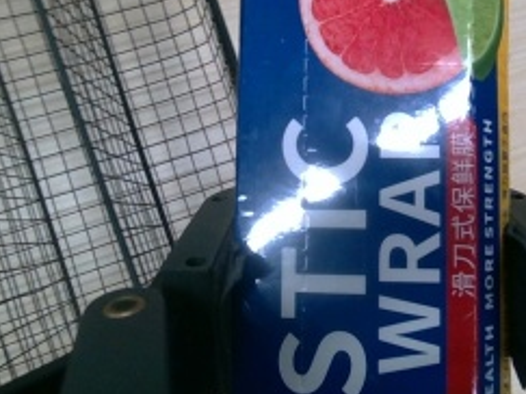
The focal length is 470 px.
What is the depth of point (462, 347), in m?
0.08
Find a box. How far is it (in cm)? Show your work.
Position in the image: (369, 232)
Opposite edges: (237, 190), (507, 190)
Size in pixels = 507 - 237 = 270 px
True size ≈ 4.7 cm
Distance from the camera = focal length * true size / size in pixels = 470 * 4.7 / 270 = 8.2 cm
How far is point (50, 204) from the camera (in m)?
0.32
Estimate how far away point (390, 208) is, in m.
0.08
